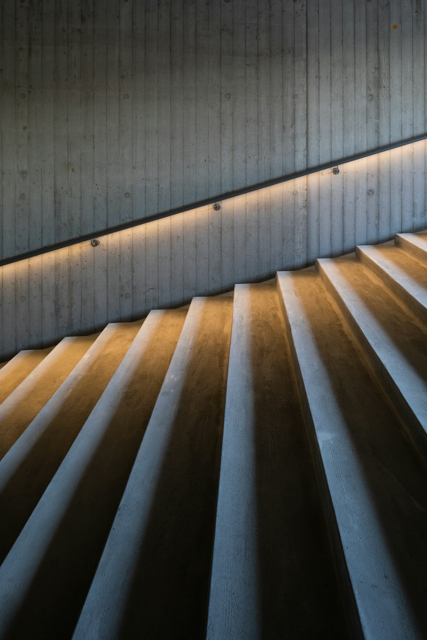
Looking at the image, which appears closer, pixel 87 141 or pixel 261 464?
pixel 261 464

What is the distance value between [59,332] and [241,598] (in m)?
2.97

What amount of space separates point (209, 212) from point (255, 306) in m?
1.05

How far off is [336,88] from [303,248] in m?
1.24

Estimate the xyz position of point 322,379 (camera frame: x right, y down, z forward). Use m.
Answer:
(0.41, 0.22, 1.67)

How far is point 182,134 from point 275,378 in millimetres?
2355

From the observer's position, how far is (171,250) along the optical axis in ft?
11.6

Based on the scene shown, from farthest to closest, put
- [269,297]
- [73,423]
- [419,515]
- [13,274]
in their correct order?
[13,274] > [269,297] > [73,423] > [419,515]

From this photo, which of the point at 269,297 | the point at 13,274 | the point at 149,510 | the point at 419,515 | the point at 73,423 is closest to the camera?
the point at 419,515

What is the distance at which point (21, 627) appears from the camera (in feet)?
3.65

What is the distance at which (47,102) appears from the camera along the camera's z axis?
351cm

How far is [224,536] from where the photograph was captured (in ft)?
3.74

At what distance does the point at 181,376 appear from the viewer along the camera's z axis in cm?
213

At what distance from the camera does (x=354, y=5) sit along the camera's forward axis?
3.43m

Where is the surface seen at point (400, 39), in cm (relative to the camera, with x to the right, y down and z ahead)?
(142, -213, 342)

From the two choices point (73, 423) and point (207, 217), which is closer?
point (73, 423)

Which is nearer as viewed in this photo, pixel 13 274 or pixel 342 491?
pixel 342 491

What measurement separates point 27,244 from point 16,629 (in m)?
2.97

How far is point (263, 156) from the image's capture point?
3465 millimetres

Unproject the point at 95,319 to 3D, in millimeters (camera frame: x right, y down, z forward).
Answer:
(-944, -2, 3609)

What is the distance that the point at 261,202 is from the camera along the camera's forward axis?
3502mm

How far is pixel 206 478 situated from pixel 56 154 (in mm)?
3010

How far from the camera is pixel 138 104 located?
3.48 metres
